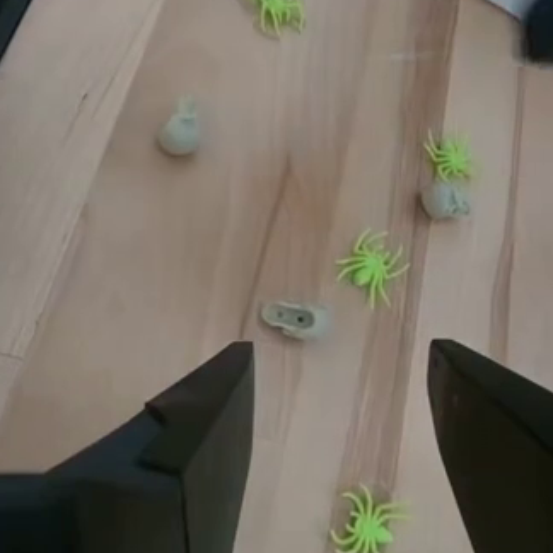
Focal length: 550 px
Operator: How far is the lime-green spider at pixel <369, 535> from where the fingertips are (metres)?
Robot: Roughly 0.123 metres
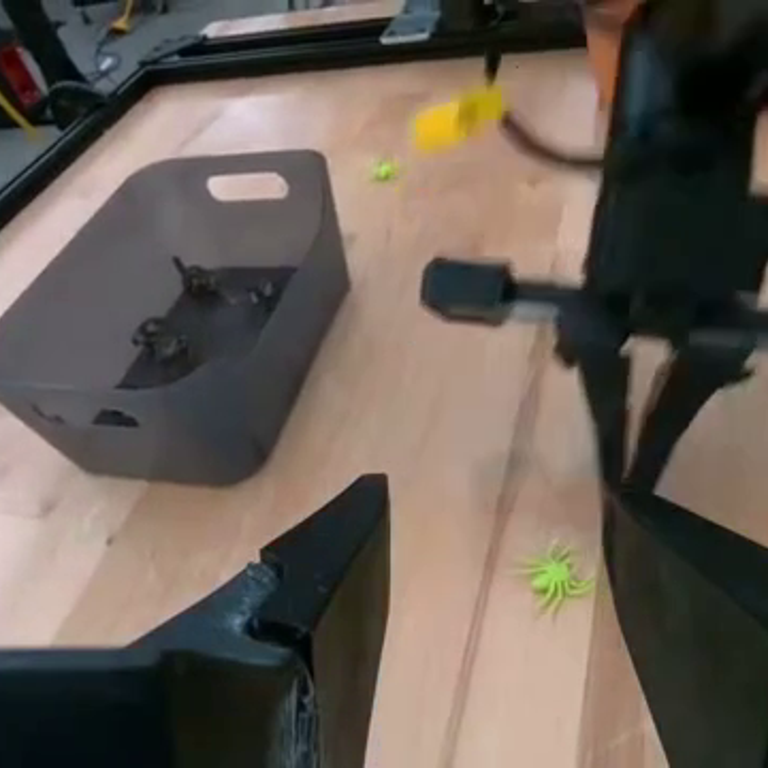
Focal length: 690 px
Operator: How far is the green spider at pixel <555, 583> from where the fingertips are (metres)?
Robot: Roughly 0.179 metres
